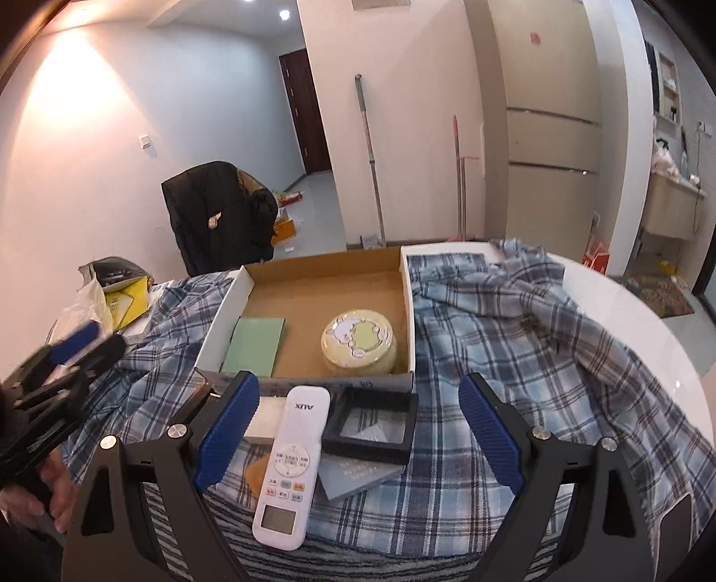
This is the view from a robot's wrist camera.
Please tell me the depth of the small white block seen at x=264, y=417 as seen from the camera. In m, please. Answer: 0.233 metres
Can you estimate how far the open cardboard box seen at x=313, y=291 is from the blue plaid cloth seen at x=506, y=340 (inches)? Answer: 10.2 inches
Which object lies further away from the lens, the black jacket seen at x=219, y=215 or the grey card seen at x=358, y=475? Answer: The black jacket
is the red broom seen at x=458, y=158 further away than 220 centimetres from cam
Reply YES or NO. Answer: NO
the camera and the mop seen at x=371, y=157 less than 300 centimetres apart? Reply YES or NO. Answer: YES
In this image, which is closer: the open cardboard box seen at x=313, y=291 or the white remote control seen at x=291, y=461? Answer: The white remote control
